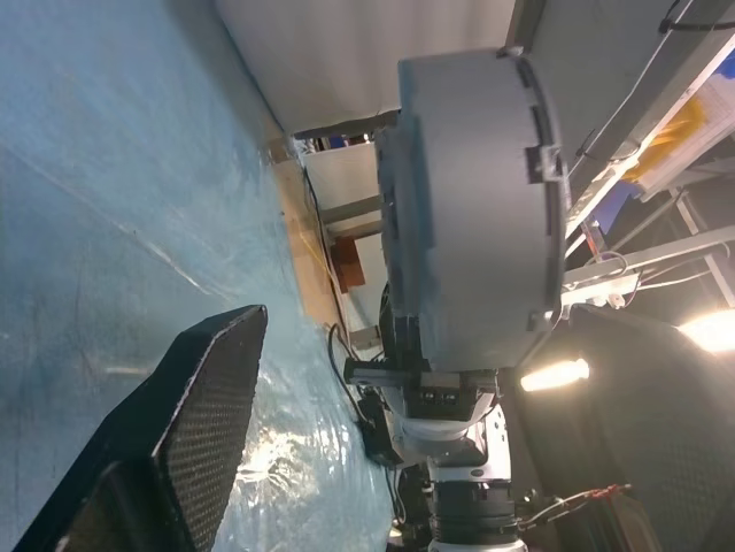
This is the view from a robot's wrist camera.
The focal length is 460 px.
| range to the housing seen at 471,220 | 3.7in |
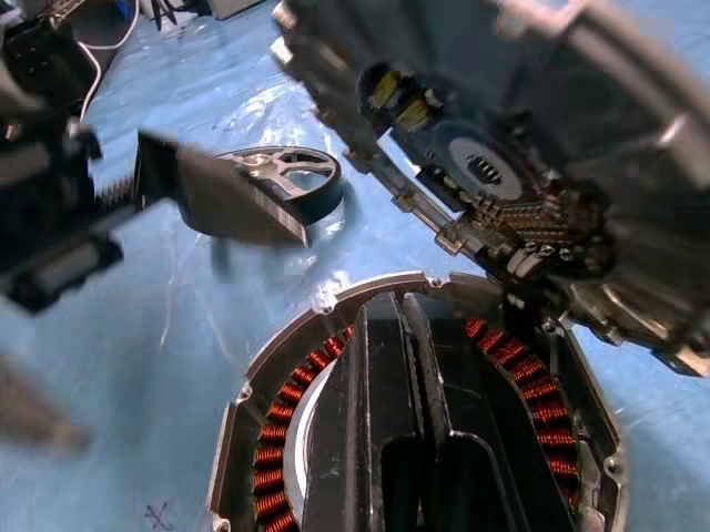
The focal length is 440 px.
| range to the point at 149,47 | 26.3in |
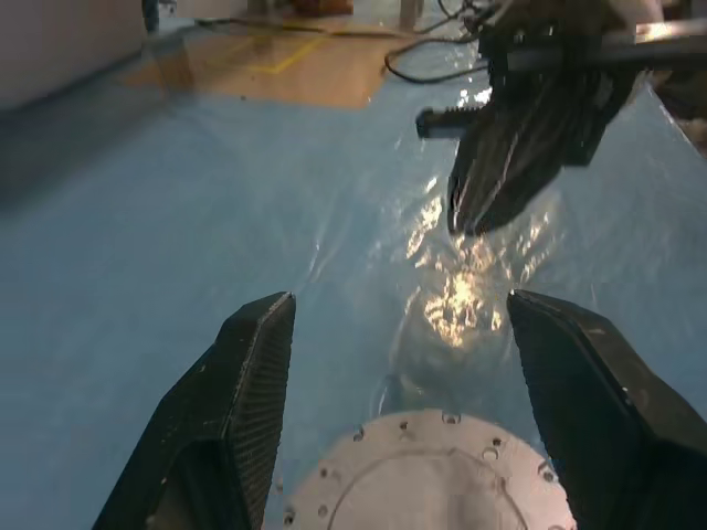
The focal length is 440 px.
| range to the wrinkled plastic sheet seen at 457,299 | 9.8in |
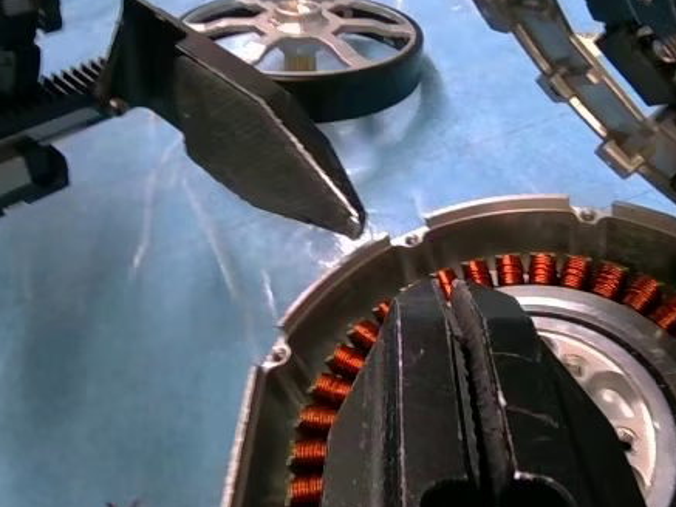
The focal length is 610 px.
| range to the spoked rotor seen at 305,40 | 8.3in |
